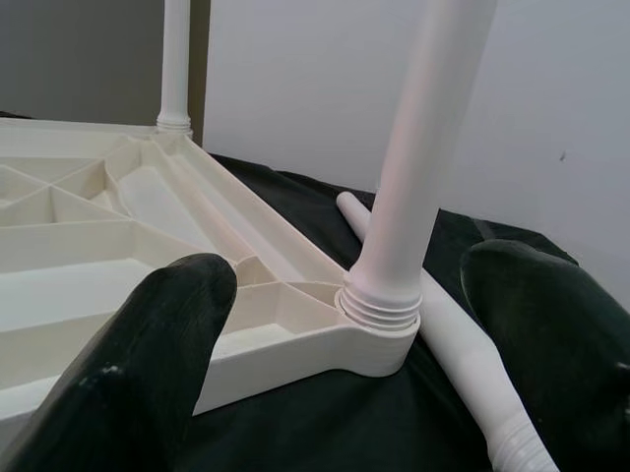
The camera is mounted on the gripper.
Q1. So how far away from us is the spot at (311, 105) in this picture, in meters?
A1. 0.556 m

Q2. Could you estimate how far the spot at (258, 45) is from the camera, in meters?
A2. 0.538 m

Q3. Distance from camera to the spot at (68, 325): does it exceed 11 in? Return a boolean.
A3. false

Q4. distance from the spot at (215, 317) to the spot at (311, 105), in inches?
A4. 19.9 in

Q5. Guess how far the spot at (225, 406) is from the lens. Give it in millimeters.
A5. 195 mm

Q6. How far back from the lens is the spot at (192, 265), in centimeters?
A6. 8.7 cm

